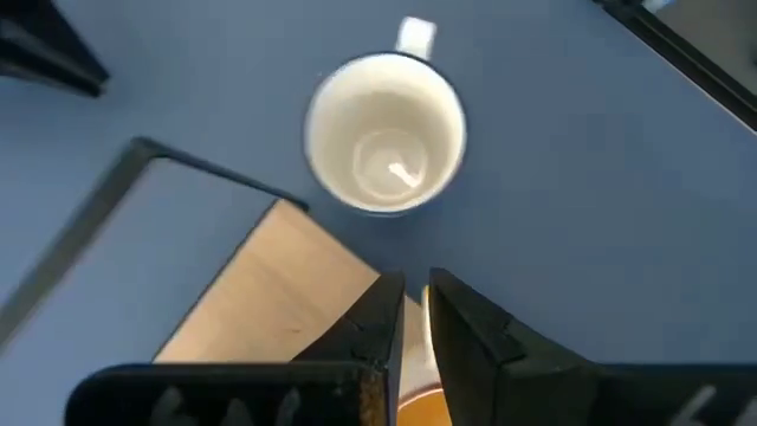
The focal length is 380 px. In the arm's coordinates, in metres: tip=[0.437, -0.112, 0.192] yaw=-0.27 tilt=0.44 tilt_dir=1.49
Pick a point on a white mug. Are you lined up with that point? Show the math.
White mug: at (380, 165)
Going straight down, the gripper lands at: (418, 260)
Gap right in the image ≈ -0.027 m
Gap up in the image ≈ 0.072 m
Image right, in the arm's axes = (cos(yaw), sin(yaw)) = (cos(-0.27), sin(-0.27)) = (0.964, -0.267)
Image up, in the arm's axes = (-sin(yaw), cos(yaw)) = (0.267, 0.964)
Move = gap right × image right + gap up × image up = -0.027 × (0.964, -0.267) + 0.072 × (0.267, 0.964) = (-0.007, 0.077) m
Goal = tip + move = (0.437, -0.112) + (-0.007, 0.077) = (0.430, -0.035) m
Length of the move = √((-0.007)² + 0.077²) = 0.077 m
Lined up (within 0.02 m)? 0.077 ≥ 0.02, so no
